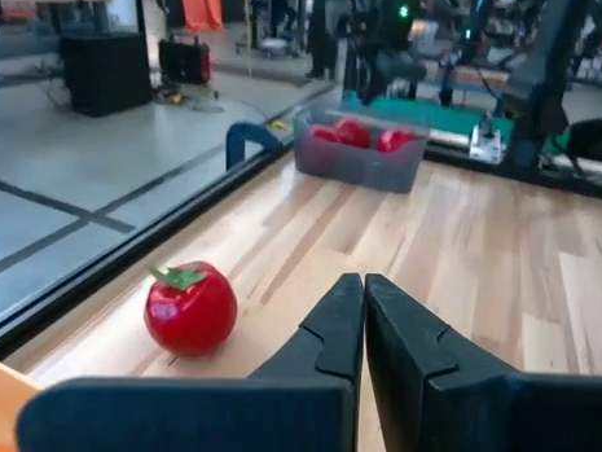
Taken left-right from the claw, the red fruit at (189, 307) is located 106 mm left.
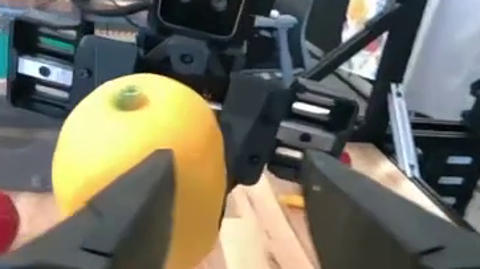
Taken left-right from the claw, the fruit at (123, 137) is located 32 mm left.
